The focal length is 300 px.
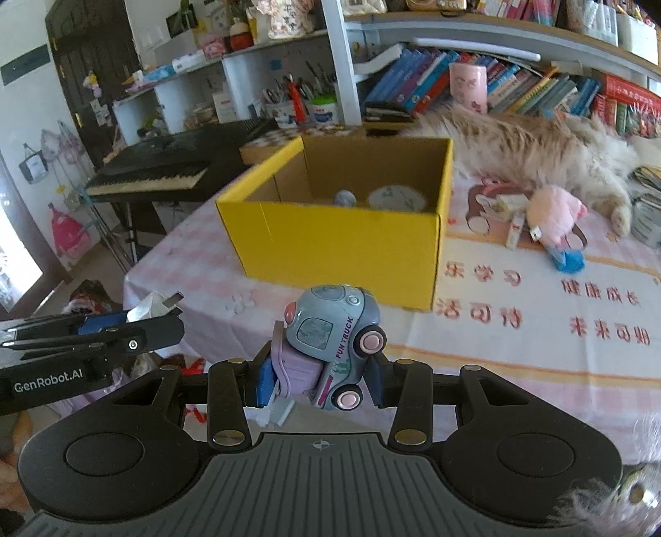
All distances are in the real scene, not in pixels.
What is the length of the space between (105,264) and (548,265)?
97.50 inches

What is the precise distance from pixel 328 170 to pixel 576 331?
0.42m

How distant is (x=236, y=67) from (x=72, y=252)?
211.4 cm

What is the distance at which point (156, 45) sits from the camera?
3.353 feet

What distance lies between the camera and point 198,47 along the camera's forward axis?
0.93 meters

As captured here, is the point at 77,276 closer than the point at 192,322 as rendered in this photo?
No

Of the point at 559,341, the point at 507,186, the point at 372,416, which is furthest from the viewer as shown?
the point at 507,186

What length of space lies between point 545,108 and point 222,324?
816mm

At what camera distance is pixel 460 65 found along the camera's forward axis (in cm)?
50.9

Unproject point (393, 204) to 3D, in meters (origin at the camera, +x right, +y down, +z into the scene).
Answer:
(0.113, -0.106, 0.452)

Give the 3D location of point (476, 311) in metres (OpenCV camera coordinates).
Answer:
(0.168, 0.040, 0.298)

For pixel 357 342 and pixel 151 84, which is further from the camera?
pixel 151 84

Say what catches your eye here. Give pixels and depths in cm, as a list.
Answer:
- toy truck (335,347): 11.3 cm
- plush toy (552,217): 30.5 cm
- cat (533,149): 41.0 cm
- cardboard box (343,244): 29.4 cm

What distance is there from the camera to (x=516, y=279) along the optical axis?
12.49 inches

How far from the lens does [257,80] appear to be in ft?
3.03

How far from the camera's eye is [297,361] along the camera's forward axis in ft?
0.37

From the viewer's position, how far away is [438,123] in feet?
1.70

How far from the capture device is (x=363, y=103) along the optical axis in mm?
712
